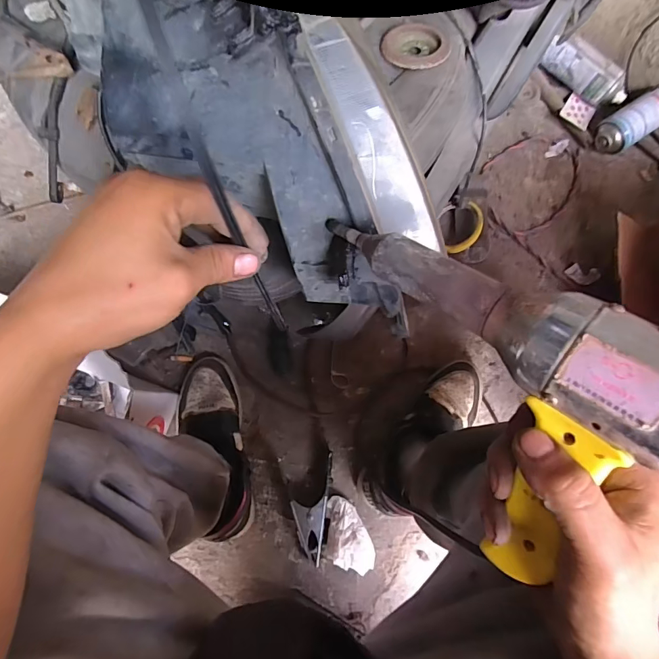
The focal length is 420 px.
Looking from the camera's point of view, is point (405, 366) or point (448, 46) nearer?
point (448, 46)

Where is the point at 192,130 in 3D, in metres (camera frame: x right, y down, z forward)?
(-0.103, -0.150, 0.314)

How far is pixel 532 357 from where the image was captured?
198mm

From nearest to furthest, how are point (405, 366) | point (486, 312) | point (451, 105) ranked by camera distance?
1. point (486, 312)
2. point (451, 105)
3. point (405, 366)

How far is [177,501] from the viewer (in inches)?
17.45

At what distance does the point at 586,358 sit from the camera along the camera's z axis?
7.15 inches

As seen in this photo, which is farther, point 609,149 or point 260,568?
point 609,149

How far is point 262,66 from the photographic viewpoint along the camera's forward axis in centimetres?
27.9

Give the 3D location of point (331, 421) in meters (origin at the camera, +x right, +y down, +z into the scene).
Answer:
(0.004, 0.152, 0.686)

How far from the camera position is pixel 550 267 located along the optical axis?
0.750 m

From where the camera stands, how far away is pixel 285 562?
0.651 meters

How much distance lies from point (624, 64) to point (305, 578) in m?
1.029

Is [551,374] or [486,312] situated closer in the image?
[551,374]

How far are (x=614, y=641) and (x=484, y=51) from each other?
0.581 meters

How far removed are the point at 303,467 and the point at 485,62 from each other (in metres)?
0.620

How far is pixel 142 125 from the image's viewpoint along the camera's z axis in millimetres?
314

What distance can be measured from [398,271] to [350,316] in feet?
0.840

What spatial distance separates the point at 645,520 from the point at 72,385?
718 millimetres

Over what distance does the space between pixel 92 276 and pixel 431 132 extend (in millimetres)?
387

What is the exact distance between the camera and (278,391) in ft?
2.247

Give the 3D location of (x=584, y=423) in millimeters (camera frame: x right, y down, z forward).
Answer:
(117, 43, 191)

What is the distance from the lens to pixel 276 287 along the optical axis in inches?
17.11

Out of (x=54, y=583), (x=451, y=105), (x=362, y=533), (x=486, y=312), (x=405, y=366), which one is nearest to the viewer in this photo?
(x=486, y=312)
